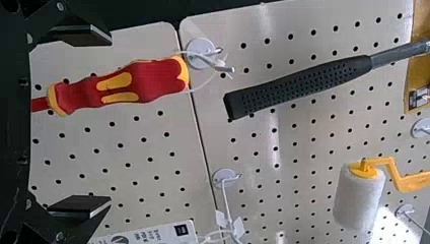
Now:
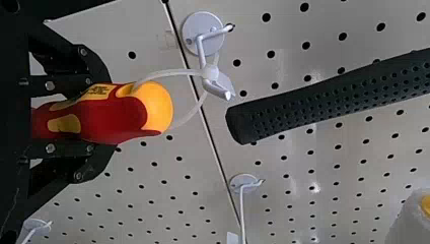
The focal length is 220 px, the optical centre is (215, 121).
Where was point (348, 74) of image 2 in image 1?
[296, 73]
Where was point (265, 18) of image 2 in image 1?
[242, 46]
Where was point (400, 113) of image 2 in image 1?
[332, 117]
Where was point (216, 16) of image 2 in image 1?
[211, 42]
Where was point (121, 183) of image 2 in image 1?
[116, 180]
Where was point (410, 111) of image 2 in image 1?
[338, 116]
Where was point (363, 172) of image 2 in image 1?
[314, 166]
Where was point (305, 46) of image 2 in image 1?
[269, 66]
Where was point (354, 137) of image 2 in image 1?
[305, 136]
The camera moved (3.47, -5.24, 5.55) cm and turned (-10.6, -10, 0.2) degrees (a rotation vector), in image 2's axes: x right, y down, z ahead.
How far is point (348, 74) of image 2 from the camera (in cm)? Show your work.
In image 1: (296, 73)
Lens distortion: small
Corrected for the turn = (296, 73) rotated by (10.6, 10, -0.2) degrees = (350, 21)
Shift in y = 21 - 74 = -53 px
Pixels from centre = 21 - 121 = -100 px
Depth = (focal length * move down - pixels from centre * move ahead) / shift = (220 * (-5.24) - (-100) * 5.55) / (-53) = (-1152.8 - (-555)) / (-53) = -597.8 / (-53) = 11.3 cm
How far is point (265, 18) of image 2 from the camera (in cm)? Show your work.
In image 1: (242, 46)
Lens distortion: small
Corrected for the turn = (242, 46) rotated by (10.6, 10, -0.2) degrees = (286, -8)
Shift in y = -8 - 18 = -26 px
Pixels from centre = -8 - 121 = -129 px
Depth = (focal length * move down - pixels from centre * move ahead) / shift = (220 * (-5.24) - (-129) * 5.55) / (-26) = (-1152.8 - (-715.95)) / (-26) = -436.85 / (-26) = 16.8 cm
